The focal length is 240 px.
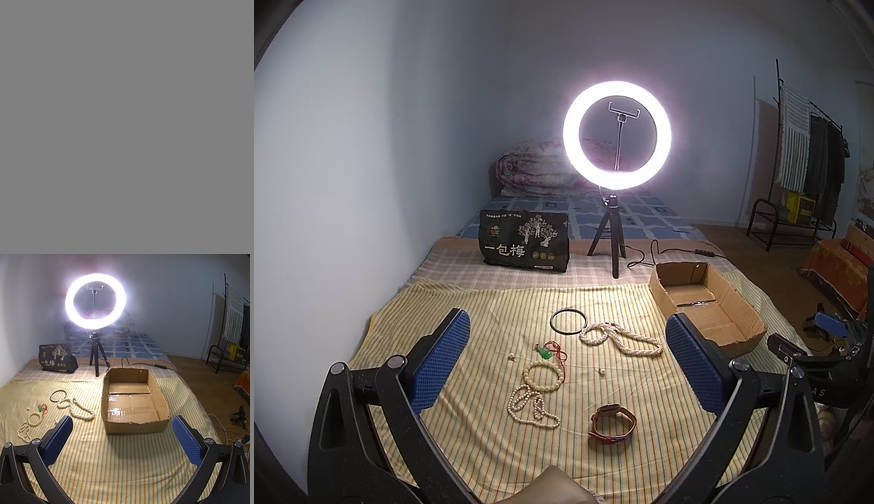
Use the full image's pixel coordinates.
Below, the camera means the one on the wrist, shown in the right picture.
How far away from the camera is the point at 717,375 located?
0.06 m

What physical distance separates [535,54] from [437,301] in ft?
5.75

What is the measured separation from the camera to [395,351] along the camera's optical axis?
32.4 cm

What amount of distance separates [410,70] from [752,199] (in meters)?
2.67

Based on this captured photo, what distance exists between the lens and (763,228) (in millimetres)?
1874

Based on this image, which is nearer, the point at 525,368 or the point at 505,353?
the point at 525,368

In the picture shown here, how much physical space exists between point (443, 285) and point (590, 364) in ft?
1.23

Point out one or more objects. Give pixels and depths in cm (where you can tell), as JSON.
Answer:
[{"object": "dark printed bag", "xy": [524, 243], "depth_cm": 59.5}, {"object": "yellow striped cloth", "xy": [487, 310], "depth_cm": 45.9}, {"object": "thick twisted pearl necklace", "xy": [622, 338]}, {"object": "black bangle", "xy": [568, 321]}, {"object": "black tripod", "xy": [614, 222], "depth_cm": 59.2}, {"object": "cream bead bracelet", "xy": [544, 375]}]

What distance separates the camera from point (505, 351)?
1.213 feet

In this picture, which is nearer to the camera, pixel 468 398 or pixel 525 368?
pixel 468 398

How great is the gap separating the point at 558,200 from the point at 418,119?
0.83 m

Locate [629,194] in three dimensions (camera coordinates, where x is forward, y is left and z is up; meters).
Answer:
(1.465, -0.413, 0.320)

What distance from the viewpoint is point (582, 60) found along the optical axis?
1.36 meters

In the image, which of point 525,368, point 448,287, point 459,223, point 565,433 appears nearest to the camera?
point 565,433

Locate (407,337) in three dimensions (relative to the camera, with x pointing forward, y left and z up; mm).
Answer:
(357, 297, -177)

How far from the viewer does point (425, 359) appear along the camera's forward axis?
68 mm

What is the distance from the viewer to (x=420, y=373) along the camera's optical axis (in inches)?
2.46

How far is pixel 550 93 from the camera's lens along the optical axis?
1472mm
